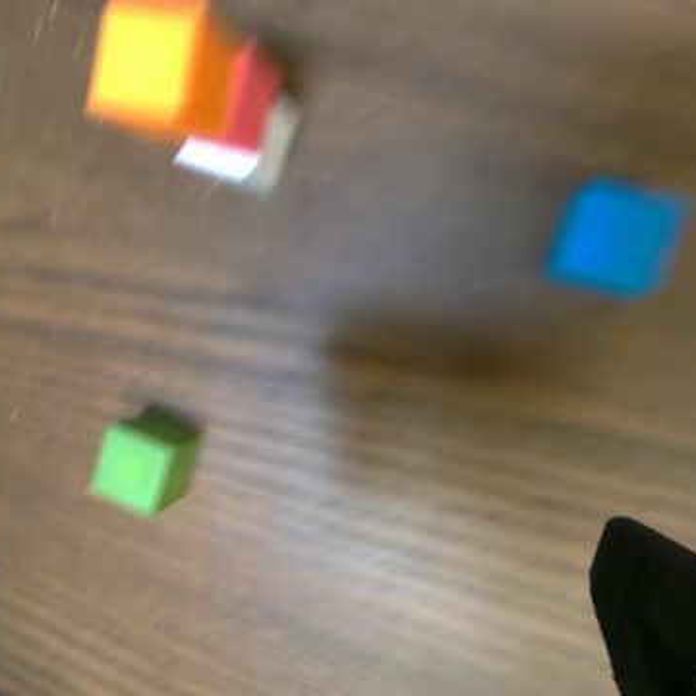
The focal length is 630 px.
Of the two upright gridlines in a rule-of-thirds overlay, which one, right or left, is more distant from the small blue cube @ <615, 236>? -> Left.
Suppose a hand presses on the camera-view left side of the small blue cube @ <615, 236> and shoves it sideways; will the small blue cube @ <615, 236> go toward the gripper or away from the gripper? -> Away from the gripper.
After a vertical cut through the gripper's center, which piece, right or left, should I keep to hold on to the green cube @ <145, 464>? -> Left.
